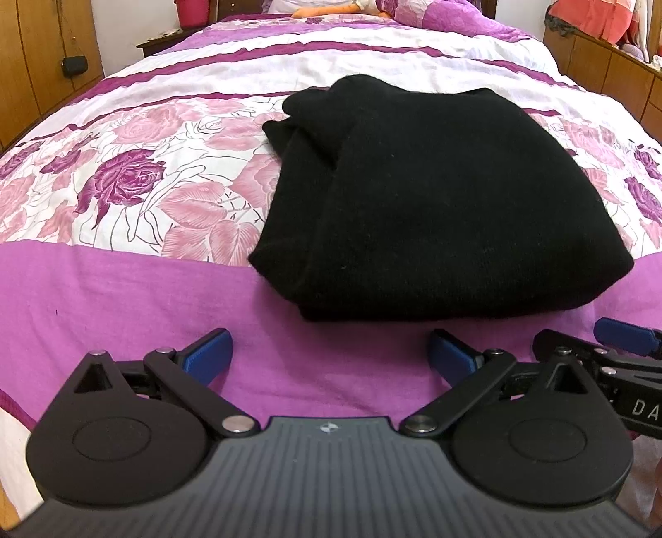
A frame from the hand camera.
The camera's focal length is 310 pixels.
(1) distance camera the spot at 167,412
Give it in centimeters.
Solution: roughly 5.8 centimeters
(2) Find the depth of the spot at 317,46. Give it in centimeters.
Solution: roughly 53.6 centimeters
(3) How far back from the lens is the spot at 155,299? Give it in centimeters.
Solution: roughly 14.7 centimeters
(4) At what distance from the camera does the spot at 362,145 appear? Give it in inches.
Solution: roughly 5.4 inches
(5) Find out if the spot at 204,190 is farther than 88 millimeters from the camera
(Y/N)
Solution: Y
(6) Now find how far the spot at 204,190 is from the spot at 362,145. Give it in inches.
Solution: roughly 4.8 inches
